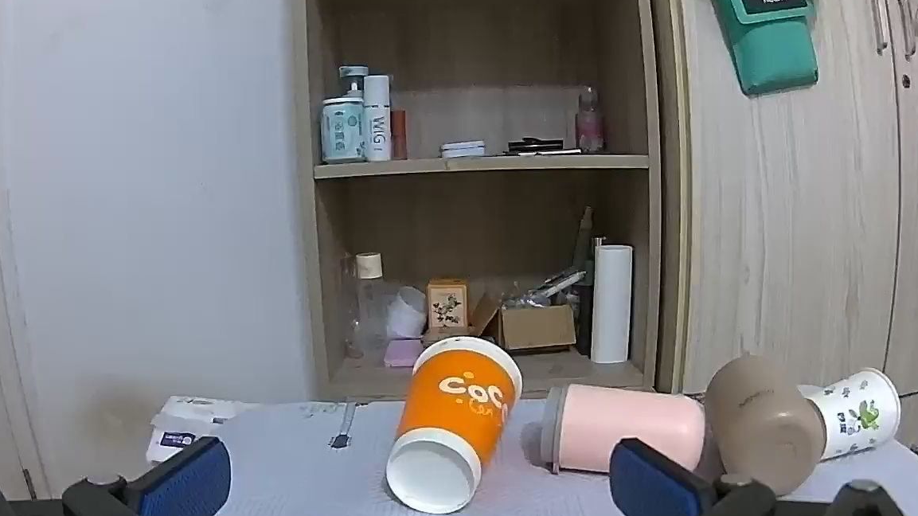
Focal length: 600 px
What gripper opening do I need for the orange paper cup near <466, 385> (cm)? about 6.7 cm
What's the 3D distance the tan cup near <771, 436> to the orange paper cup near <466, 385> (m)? about 0.213 m
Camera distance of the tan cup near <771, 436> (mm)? about 323 mm
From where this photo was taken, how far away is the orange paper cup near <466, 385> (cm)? about 41.1 cm
